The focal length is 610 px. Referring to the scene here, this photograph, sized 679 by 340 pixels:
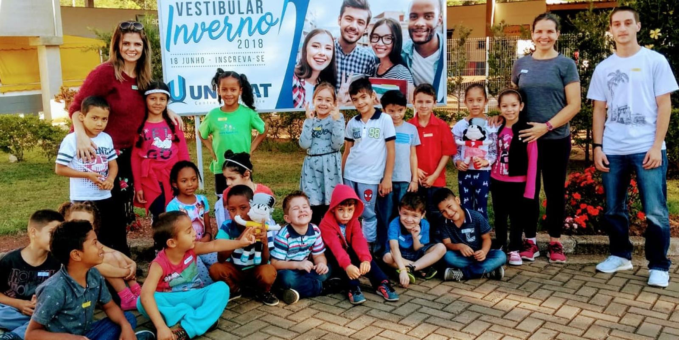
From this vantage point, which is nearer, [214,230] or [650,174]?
[650,174]

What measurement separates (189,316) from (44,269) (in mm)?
927

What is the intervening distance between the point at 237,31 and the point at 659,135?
13.7 ft

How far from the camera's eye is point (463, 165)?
16.3 feet

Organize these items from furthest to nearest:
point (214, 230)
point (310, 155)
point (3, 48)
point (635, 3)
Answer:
point (3, 48), point (635, 3), point (214, 230), point (310, 155)

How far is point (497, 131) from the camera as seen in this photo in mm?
4957

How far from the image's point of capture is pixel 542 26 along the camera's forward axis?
185 inches

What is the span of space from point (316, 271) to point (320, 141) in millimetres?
1135

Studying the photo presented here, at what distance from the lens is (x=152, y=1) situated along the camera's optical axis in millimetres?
39031

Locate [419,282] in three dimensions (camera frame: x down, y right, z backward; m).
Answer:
(0.86, 0.61, -4.64)

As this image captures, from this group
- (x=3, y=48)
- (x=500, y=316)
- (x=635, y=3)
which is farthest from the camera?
(x=3, y=48)

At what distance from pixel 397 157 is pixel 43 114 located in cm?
1729

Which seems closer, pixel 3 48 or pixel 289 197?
pixel 289 197

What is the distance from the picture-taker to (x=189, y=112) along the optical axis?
6594 mm

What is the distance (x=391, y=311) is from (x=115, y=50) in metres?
2.76

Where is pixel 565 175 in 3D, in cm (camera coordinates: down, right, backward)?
(5, 181, -488)

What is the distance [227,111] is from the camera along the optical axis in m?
5.02

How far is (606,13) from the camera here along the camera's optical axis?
8.66m

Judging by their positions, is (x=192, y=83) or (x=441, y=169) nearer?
(x=441, y=169)

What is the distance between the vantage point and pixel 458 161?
16.4 feet

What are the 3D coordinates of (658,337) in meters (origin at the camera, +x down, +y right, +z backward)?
(0.97, 1.86, -3.55)

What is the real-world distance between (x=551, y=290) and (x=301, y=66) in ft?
11.6

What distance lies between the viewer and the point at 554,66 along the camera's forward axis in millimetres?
4723
